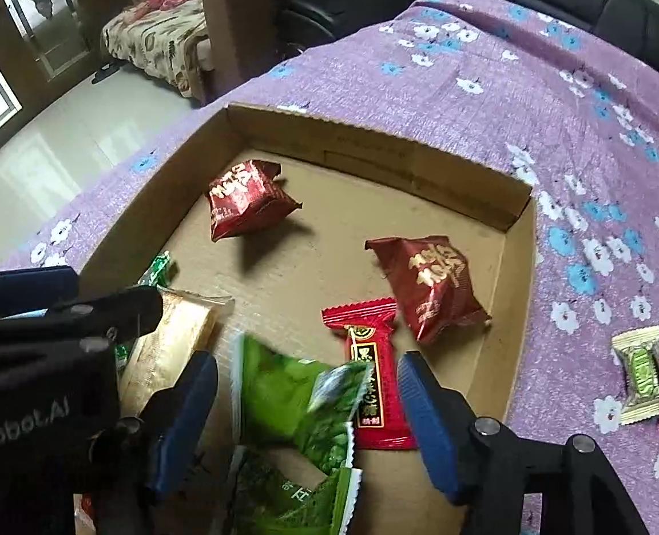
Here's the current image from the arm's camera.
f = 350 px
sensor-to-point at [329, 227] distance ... 7.9 in
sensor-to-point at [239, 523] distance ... 4.2 in
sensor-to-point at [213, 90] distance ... 53.2 in
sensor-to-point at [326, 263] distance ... 7.5 in
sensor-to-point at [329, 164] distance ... 8.8 in
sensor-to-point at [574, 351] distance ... 6.3 in
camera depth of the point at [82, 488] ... 2.2 in
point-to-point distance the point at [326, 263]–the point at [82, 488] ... 6.1 in
